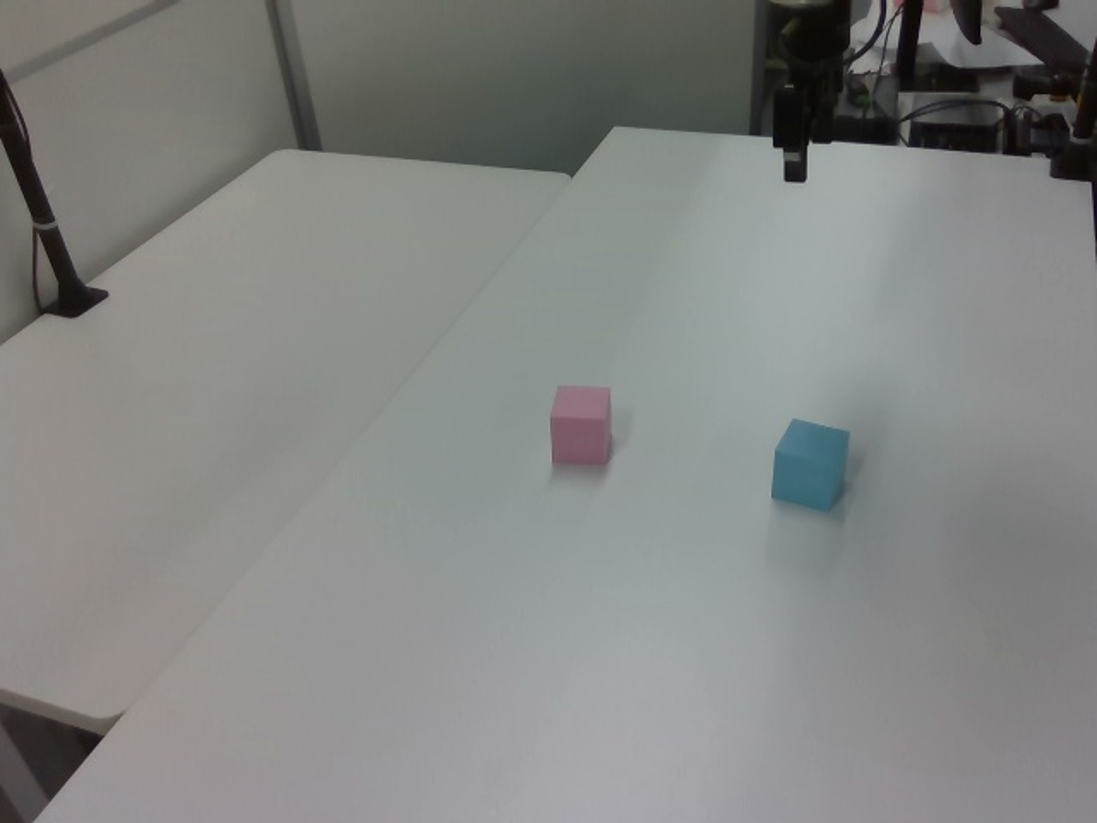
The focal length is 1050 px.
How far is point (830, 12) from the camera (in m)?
0.953
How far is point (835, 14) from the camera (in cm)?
95.5
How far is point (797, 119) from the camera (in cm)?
97.9
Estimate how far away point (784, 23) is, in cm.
96.7
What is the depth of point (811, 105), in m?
1.005
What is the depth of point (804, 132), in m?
1.006
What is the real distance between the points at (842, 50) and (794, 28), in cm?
5.4
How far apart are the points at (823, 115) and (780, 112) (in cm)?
12.5
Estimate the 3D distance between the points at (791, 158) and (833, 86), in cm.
9.3
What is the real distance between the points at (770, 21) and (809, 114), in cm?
9.4
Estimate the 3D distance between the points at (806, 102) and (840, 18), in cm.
8.1
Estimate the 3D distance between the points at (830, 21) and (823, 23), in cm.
0.7
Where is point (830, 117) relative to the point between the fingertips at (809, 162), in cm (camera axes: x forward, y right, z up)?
0.7, 2.3, 4.8
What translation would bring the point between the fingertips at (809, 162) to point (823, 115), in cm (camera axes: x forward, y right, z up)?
1.0, 1.7, 5.0
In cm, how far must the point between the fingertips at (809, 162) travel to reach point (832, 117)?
5.4
